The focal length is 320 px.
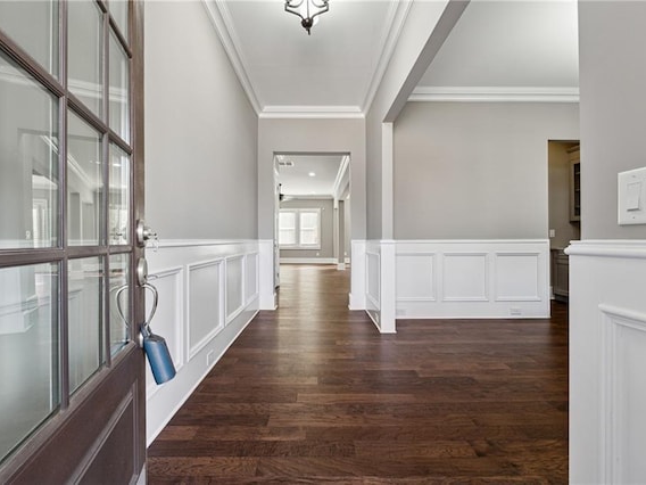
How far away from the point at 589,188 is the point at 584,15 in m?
0.42

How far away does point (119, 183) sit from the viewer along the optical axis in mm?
863

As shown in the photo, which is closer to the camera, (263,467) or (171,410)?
(263,467)

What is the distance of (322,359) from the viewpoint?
7.93 ft

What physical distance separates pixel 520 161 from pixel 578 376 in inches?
138

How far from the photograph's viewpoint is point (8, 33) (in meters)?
0.47

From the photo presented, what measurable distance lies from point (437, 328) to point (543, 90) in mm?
2878

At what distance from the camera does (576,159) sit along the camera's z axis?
15.2 feet

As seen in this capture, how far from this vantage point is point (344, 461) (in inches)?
52.7

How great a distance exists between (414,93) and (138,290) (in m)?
3.65

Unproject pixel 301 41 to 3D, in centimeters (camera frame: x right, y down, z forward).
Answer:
(-19, -171, 273)

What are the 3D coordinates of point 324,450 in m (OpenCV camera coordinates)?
(0.00, 0.90, 1.40)

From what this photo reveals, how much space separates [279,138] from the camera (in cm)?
413

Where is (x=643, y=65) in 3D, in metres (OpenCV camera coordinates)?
(0.64, -0.35, 0.67)

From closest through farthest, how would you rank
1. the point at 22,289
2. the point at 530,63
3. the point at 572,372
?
the point at 22,289 → the point at 572,372 → the point at 530,63

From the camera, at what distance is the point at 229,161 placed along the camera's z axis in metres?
2.76

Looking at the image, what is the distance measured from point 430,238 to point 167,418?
3059 millimetres

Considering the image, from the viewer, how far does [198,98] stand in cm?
202

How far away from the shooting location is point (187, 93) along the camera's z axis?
1.83 m

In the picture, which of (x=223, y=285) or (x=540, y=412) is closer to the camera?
(x=540, y=412)

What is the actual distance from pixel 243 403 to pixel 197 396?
0.29m

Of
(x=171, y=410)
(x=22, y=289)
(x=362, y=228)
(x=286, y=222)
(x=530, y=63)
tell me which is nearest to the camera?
(x=22, y=289)

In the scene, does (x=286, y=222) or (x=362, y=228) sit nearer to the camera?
(x=362, y=228)
